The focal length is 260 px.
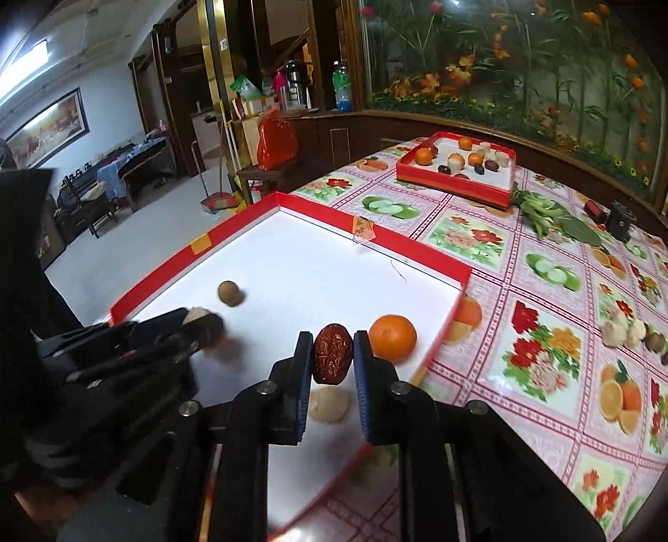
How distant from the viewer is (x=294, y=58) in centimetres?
134.0

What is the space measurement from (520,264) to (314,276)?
23.5 centimetres

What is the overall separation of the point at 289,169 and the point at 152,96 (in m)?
4.04

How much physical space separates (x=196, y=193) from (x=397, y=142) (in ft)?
7.52

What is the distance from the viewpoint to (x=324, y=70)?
3.741 ft

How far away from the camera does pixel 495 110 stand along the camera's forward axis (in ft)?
2.80

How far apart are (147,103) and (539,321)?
5.24 metres

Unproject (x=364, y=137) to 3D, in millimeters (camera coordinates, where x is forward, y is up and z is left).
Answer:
(1298, 777, -188)

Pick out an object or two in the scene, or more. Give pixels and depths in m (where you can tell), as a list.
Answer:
- bottle (342, 89): 1.150 m
- pillar (224, 43)

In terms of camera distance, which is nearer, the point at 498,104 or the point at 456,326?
the point at 456,326

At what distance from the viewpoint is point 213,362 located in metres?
0.18

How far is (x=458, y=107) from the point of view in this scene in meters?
0.95

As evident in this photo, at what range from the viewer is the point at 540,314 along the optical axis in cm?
18.7

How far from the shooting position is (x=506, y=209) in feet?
1.08

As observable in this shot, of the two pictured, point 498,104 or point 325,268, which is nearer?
point 325,268

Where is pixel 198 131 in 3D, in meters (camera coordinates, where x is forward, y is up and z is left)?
(3.516, 2.489, 2.282)

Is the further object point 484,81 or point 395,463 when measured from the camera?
point 484,81

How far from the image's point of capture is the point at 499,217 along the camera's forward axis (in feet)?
1.02
